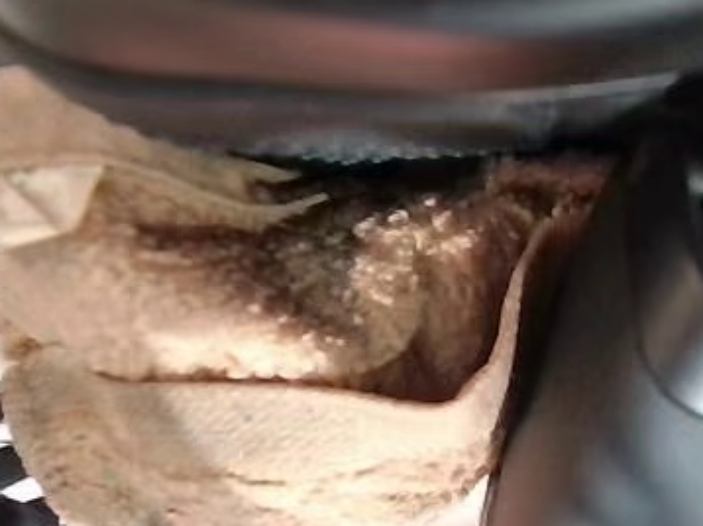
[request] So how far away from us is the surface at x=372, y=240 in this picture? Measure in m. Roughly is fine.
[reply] 0.07 meters.
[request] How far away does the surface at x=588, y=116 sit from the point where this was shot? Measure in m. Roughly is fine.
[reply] 0.06 meters.
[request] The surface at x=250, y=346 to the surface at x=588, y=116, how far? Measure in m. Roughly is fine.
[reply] 0.04 meters.
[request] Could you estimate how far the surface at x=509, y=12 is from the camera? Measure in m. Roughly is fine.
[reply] 0.05 meters.
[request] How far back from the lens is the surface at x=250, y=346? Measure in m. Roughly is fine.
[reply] 0.07 meters.
